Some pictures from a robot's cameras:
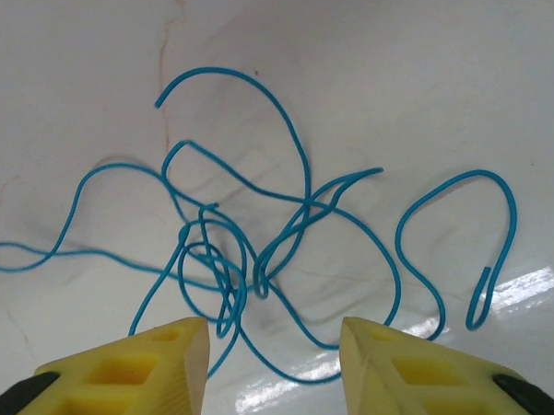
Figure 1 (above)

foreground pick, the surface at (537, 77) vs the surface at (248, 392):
surface at (537, 77)
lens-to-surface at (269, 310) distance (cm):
15.0
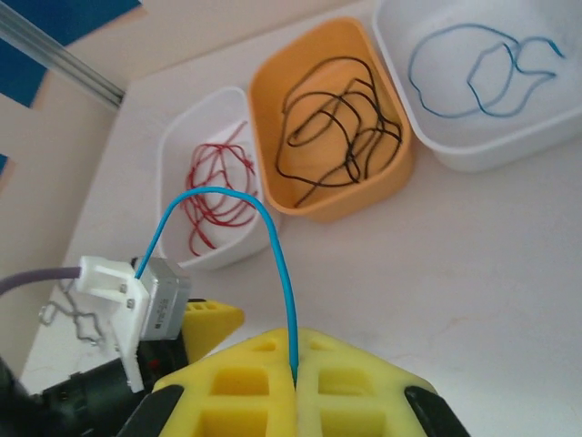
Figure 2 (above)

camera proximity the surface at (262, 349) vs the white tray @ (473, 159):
surface at (262, 349)
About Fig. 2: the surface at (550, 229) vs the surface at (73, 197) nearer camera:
surface at (550, 229)
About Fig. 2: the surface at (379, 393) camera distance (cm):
6.2
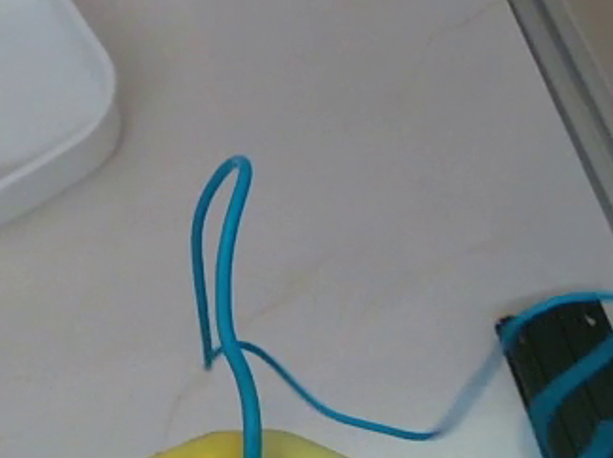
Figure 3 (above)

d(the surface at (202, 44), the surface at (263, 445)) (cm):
49.7
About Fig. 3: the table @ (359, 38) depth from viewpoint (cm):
54.8
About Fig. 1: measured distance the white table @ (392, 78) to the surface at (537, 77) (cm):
4.4
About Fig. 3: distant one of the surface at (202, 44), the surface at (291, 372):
surface at (202, 44)
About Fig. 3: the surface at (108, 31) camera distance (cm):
55.4
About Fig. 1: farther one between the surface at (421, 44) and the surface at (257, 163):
surface at (257, 163)
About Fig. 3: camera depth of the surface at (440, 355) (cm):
46.0
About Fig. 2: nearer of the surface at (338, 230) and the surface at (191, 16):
surface at (338, 230)
